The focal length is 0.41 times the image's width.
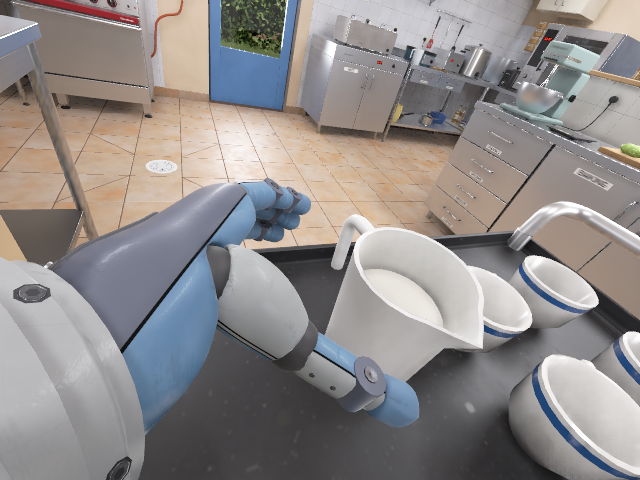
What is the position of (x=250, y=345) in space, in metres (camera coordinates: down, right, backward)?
(0.032, -0.021, -0.085)

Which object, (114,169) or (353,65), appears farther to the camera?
(353,65)

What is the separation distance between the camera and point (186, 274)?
6.6cm

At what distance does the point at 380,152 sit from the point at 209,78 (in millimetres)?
2101

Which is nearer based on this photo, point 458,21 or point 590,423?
point 590,423

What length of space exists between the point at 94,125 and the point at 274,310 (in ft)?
9.409

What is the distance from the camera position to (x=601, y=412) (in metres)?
0.212

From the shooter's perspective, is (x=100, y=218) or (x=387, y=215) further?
(x=387, y=215)

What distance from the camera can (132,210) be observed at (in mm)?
1549

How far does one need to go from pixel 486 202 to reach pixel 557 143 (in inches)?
18.28

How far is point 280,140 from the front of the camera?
2826 millimetres

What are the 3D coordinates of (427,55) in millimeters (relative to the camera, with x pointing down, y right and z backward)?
(-2066, 1204, -3138)

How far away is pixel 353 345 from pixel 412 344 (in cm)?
4.1

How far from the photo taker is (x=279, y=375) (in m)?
0.215

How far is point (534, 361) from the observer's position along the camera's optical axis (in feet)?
0.934

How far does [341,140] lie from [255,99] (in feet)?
3.882

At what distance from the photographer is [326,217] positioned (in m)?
1.950

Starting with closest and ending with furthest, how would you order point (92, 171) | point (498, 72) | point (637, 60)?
1. point (92, 171)
2. point (637, 60)
3. point (498, 72)

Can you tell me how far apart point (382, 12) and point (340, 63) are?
1095 millimetres

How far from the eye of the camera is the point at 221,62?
120.04 inches

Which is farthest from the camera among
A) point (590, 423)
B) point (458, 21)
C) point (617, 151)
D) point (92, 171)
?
point (458, 21)

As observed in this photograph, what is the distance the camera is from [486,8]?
11.795 feet

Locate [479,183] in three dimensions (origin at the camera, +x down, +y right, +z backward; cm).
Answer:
(-36.3, 102.5, -180.1)
